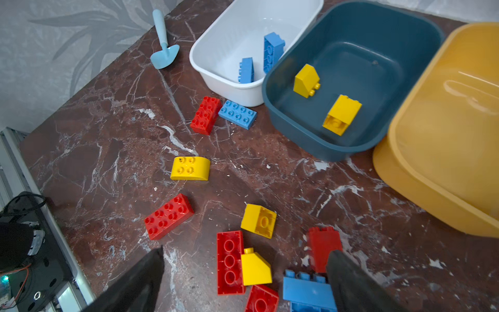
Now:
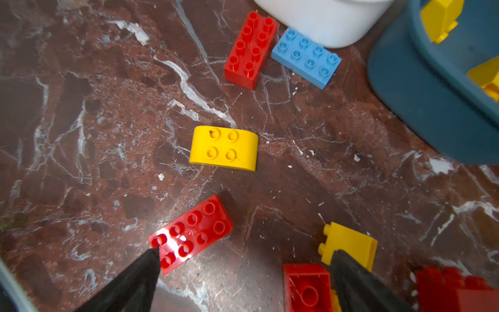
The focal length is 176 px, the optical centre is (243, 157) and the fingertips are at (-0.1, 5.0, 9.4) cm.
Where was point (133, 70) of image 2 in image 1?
[145, 133]
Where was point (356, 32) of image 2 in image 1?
[259, 98]
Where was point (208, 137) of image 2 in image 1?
[178, 162]
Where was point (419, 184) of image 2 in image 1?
[307, 178]
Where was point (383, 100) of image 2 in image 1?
[279, 131]
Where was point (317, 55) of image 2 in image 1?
[242, 112]
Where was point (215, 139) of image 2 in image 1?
[182, 162]
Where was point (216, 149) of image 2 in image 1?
[182, 168]
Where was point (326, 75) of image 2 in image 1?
[247, 121]
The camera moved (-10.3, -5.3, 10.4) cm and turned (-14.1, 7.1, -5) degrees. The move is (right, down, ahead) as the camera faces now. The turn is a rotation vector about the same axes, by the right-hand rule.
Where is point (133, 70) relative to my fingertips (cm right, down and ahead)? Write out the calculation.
In image 1: (145, 133)
Lens distortion: small
With the camera's turn undone = (145, 133) rotated by (14.1, -7.1, 5) degrees = (110, 71)
Shift in x = 110 - 133 = -23 px
Pixels from centre = 110 - 243 = -133 px
Depth = (focal length * move right - pixels from centre * move ahead) / shift = (176 * (-10.3) - (-133) * 10.4) / (-23) = (-1812.8 - (-1383.2)) / (-23) = -429.6 / (-23) = 18.7 cm
Right of the camera ≈ -11.7 cm
Down from the camera ≈ -8.6 cm
Offset = (right, down, depth) - fingertips = (-11.7, -8.6, 18.7) - (-0.1, 5.0, 9.4) = (-11.6, -13.6, 9.3) cm
Would the fingertips close on that exact spot? no
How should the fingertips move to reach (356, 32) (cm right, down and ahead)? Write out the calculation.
In image 1: (259, 98)
Lens distortion: small
With the camera's turn undone = (259, 98) rotated by (14.1, -7.1, 5) degrees = (245, 46)
Shift in x = 245 - 356 = -111 px
Pixels from centre = 245 - 243 = 2 px
Depth = (focal length * move right - pixels from centre * move ahead) / shift = (176 * (-10.3) - 2 * 10.4) / (-111) = (-1812.8 - 20.8) / (-111) = -1833.6 / (-111) = 16.5 cm
Right of the camera ≈ 10.7 cm
Down from the camera ≈ -11.0 cm
Offset = (right, down, depth) - fingertips = (10.7, -11.0, 16.5) - (-0.1, 5.0, 9.4) = (10.8, -16.0, 7.1) cm
Would the fingertips close on that exact spot? no
